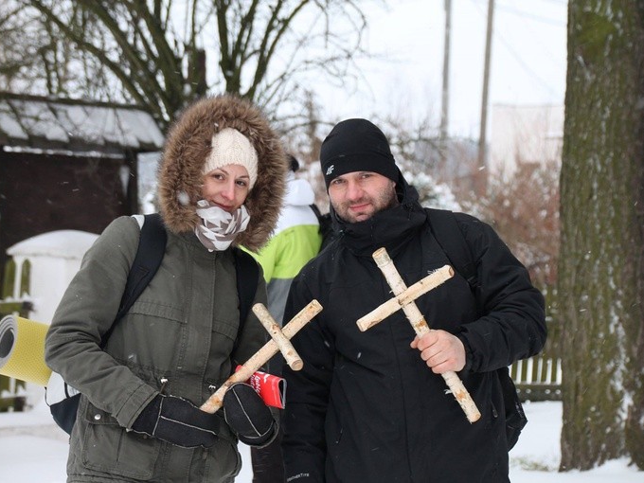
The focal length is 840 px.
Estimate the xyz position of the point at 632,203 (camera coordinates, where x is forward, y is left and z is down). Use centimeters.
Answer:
(527, -195, -24)

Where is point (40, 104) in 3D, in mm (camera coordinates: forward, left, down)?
(8497, 2844, -1382)

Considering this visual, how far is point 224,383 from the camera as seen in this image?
94.7 inches

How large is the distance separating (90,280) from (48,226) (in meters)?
6.60

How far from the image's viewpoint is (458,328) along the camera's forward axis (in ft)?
7.96

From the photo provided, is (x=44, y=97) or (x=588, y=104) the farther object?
(x=44, y=97)

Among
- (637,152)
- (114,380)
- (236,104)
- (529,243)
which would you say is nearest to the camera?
(114,380)

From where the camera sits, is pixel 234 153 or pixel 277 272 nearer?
pixel 234 153

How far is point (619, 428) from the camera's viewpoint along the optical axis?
5380 mm

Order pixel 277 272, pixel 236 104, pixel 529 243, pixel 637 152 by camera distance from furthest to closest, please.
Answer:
pixel 529 243 → pixel 637 152 → pixel 277 272 → pixel 236 104

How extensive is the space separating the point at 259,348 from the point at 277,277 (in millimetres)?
1873

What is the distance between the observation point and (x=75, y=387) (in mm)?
2286

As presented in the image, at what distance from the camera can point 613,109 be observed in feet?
17.3

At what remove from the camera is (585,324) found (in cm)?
541

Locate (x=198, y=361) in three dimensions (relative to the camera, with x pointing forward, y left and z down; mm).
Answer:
(2440, 358, 347)

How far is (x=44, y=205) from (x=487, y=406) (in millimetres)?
6961

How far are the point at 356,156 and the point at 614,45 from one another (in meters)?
3.29

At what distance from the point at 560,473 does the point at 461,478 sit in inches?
132

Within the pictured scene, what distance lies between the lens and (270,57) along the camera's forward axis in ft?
28.5

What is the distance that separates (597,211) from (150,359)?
3711 millimetres

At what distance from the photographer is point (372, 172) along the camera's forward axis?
2.64 meters

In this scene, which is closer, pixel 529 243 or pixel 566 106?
pixel 566 106

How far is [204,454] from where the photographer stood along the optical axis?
245 cm
